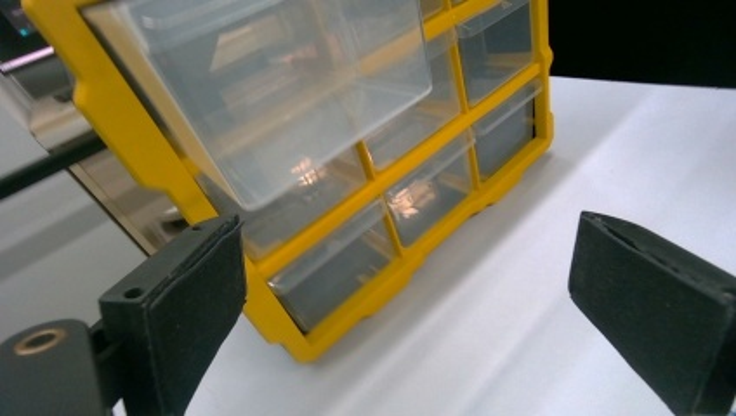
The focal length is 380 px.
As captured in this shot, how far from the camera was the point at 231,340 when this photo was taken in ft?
1.267

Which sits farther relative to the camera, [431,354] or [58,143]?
[58,143]

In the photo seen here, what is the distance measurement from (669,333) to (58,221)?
149.8cm

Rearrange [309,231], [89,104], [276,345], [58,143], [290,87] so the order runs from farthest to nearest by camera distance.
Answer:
1. [58,143]
2. [276,345]
3. [309,231]
4. [89,104]
5. [290,87]

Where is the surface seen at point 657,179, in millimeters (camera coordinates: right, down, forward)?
(297, -29, 385)

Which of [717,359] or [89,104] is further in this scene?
[89,104]

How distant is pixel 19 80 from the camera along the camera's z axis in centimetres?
144.2

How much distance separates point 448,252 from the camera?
0.393 m

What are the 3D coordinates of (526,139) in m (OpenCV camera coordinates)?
(0.190, -0.083, 0.453)

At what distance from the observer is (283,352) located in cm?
35.6

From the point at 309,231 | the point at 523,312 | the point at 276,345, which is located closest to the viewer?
the point at 309,231

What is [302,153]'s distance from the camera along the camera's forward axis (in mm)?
162

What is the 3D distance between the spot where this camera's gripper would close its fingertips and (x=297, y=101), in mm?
77

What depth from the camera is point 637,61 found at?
2.904 ft

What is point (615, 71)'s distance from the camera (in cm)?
92.8

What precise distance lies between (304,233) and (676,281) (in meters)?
0.245

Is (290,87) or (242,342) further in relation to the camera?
(242,342)

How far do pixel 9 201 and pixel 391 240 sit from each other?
1.290 metres

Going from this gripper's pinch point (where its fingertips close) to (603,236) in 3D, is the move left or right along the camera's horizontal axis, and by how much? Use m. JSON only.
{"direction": "right", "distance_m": 0.042}

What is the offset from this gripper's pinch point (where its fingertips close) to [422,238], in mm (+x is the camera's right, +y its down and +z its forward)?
(45, 24, 272)

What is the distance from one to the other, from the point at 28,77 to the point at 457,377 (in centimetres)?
192.8

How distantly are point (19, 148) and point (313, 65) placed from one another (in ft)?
4.332

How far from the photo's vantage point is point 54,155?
86.3 centimetres

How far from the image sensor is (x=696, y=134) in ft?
1.371

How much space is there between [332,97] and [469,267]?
0.258 m

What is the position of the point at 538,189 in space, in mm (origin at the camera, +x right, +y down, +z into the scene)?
(192, -21, 425)

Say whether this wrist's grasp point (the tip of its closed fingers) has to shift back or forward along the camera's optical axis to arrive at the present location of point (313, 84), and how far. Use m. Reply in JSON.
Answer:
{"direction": "forward", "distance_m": 0.044}
